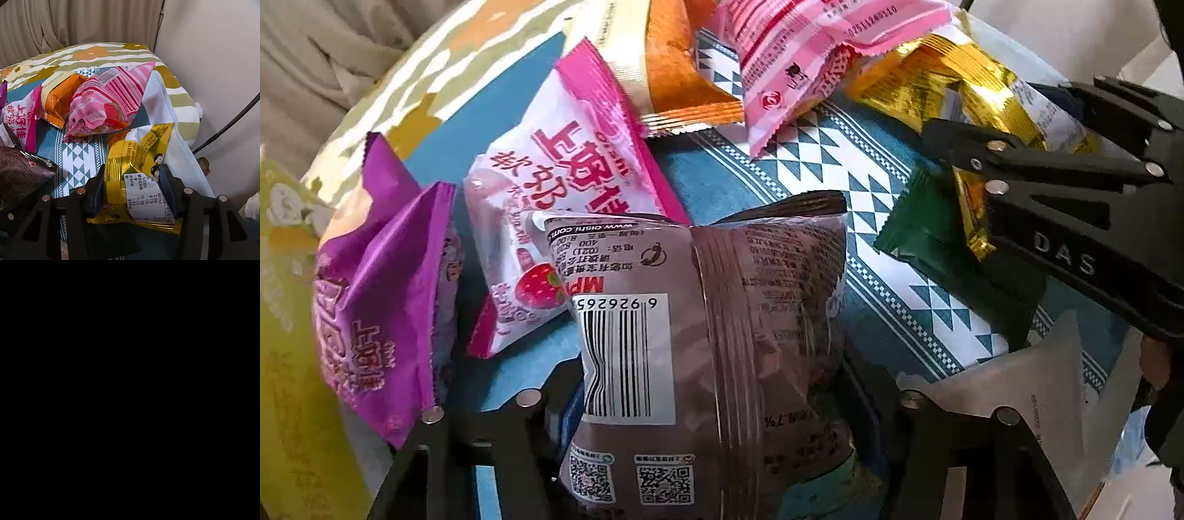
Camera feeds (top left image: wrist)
the surface at (x=134, y=98) z distance from camera (millimetres) = 133
measured depth of the gold foil packet at (x=143, y=156) (millimetres) = 100
Euclidean distance the surface at (x=149, y=217) to the gold foil packet at (x=143, y=156) (millimetres) = 50
3D dist the surface at (x=233, y=93) to the surface at (x=211, y=204) (millimetres) = 599
estimated depth of the surface at (x=219, y=176) (millimetres) = 509
closer one (the surface at (x=29, y=151), the surface at (x=233, y=93)) = surface at (x=29, y=151)
depth reading for the surface at (x=149, y=217) (millimetres) = 66
